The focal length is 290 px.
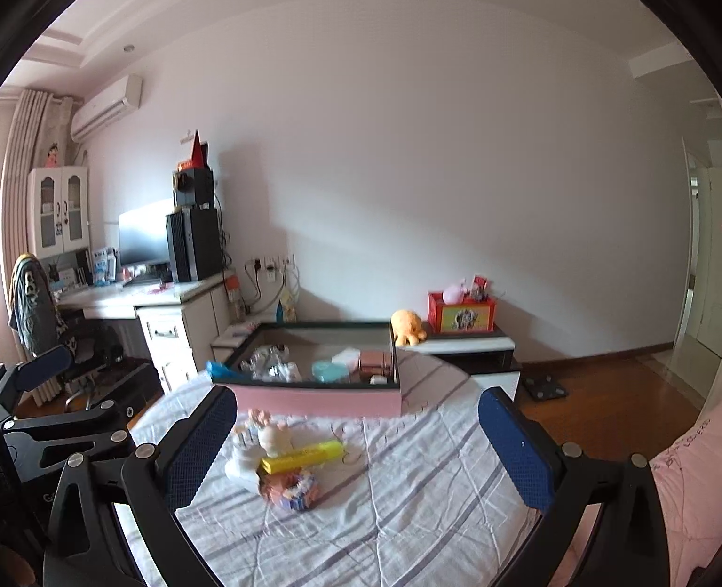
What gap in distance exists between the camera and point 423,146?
1393 millimetres

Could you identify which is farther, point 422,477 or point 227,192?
point 227,192

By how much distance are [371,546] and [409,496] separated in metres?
0.072

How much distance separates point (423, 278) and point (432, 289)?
3.24 inches

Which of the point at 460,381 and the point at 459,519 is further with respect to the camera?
the point at 460,381

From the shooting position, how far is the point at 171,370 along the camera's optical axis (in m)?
1.161

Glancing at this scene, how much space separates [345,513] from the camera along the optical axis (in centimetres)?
22.5

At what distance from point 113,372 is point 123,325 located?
23.37 inches

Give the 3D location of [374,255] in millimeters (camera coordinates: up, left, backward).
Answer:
(203, -70, -1537)

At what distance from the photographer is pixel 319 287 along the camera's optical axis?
5.210 feet

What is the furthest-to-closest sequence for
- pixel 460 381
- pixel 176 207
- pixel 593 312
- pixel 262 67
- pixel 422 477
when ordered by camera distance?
pixel 593 312
pixel 262 67
pixel 176 207
pixel 460 381
pixel 422 477

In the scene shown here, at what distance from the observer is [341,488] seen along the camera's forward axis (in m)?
0.257

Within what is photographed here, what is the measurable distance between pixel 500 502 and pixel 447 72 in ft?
6.137

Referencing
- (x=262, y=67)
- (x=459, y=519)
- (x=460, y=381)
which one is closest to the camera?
(x=459, y=519)

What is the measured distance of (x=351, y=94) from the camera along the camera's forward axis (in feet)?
4.376

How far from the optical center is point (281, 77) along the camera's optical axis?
130.8cm

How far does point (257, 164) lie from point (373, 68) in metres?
0.867

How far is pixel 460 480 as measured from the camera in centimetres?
25.3

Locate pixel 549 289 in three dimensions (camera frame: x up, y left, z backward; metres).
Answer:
(0.040, -1.171, -1.535)

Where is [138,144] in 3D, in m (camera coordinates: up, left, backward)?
(1.087, 1.567, -1.398)

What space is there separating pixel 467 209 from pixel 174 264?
155.5cm

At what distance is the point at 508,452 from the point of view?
0.259ft

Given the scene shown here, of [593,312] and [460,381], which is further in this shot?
[593,312]
